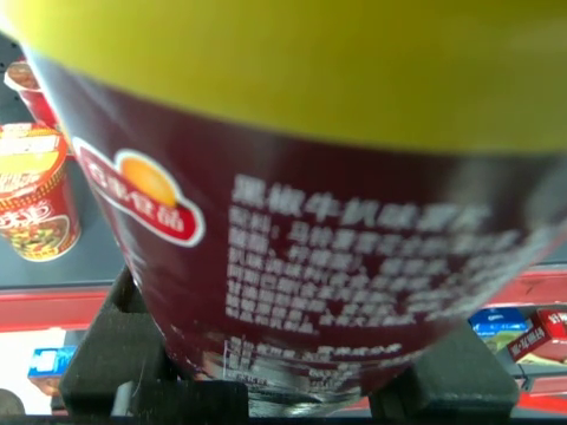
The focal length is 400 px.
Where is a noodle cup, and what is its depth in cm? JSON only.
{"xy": [10, 181], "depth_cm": 29.1}
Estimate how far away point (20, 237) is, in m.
0.326
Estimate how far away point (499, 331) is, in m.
0.607
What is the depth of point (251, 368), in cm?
7.2
